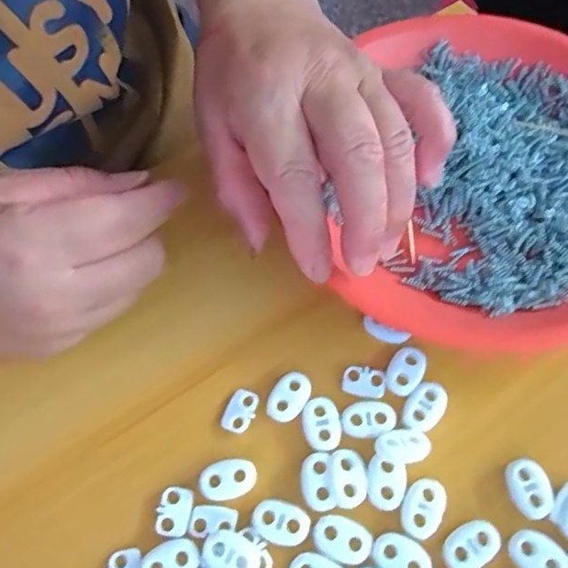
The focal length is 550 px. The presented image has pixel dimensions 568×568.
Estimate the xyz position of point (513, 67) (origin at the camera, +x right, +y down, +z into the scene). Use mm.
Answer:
(127, -119, 299)

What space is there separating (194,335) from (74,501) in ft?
0.28

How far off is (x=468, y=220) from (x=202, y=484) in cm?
17.3

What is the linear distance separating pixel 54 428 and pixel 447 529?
17.2 cm

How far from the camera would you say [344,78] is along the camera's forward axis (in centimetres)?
20.4

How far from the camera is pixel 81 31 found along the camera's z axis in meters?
0.22

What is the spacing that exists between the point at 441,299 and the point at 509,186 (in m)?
0.07

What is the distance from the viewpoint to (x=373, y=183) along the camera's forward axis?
0.20 m

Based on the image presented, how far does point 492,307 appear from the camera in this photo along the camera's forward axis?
237mm

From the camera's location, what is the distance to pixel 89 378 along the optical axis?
25.6 centimetres

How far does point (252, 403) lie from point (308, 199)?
0.09 meters

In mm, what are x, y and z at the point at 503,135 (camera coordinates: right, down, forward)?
(113, -76, 279)

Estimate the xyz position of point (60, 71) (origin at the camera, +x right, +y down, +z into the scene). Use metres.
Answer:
(-0.088, -0.084, 0.223)

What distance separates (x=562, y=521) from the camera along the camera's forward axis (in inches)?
8.01

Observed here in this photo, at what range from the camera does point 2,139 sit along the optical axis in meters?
0.21

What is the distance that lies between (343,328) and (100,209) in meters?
0.11

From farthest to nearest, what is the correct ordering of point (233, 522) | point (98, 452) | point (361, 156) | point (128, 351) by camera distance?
1. point (128, 351)
2. point (98, 452)
3. point (233, 522)
4. point (361, 156)

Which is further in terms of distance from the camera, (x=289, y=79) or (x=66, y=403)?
(x=66, y=403)

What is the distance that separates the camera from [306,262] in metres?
0.22

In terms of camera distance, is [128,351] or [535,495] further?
[128,351]

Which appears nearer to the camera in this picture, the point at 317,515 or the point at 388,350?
the point at 317,515

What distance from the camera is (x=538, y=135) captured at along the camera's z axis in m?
0.28

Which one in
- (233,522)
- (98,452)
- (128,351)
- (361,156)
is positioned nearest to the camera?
(361,156)
